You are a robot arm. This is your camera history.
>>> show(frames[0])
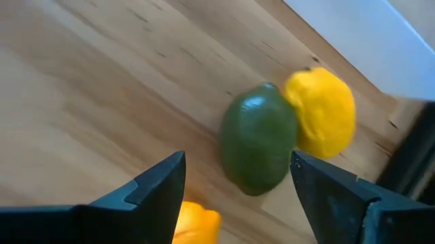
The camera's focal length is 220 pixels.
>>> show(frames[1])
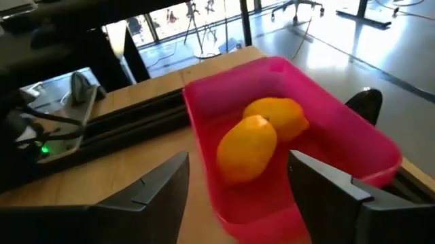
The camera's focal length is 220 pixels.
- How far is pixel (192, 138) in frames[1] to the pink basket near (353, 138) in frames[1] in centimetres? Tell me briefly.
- Best guess: 18.4 cm.
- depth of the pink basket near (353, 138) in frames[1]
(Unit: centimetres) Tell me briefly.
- 17.5 cm from the camera.
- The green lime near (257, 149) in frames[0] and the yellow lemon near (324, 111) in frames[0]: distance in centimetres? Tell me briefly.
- About 5.1 cm.
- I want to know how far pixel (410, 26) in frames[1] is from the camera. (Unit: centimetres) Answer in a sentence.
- Its depth is about 221.0 cm.
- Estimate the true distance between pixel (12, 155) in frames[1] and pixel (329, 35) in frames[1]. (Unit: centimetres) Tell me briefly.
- 284.8 cm
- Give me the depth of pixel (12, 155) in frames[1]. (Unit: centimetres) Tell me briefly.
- Looks like 26.3 cm.
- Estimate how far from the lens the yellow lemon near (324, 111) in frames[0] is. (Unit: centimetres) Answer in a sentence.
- The yellow lemon near (324, 111) in frames[0] sits about 14.3 cm away.
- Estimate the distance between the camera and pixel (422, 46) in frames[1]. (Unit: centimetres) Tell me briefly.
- Estimated at 190.8 cm.
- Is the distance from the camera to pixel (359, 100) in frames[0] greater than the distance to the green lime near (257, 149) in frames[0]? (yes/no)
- yes
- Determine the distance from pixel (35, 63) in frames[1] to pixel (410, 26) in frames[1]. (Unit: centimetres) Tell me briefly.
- 300.5 cm
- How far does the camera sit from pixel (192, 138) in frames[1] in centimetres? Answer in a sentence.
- I'd estimate 28.9 cm.
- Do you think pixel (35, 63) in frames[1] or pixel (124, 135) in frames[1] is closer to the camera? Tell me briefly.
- Pixel (124, 135) in frames[1].
